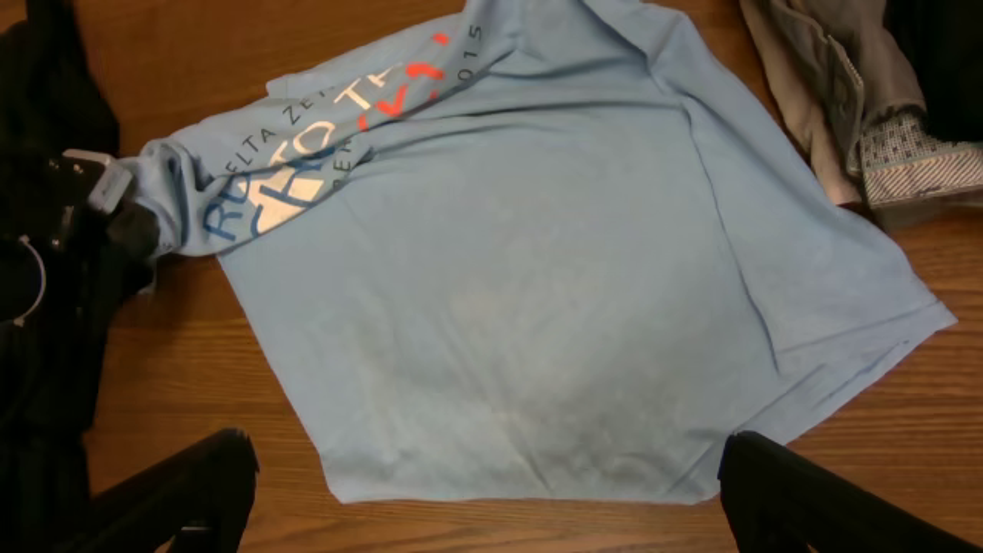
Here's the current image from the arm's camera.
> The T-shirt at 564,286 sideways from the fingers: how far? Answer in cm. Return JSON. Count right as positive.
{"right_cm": 5.6}
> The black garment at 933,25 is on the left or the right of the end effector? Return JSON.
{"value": "right"}
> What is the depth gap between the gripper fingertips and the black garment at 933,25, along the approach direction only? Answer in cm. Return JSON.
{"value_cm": 20.2}
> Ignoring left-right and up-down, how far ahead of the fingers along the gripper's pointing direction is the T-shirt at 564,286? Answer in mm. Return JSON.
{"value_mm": 267}
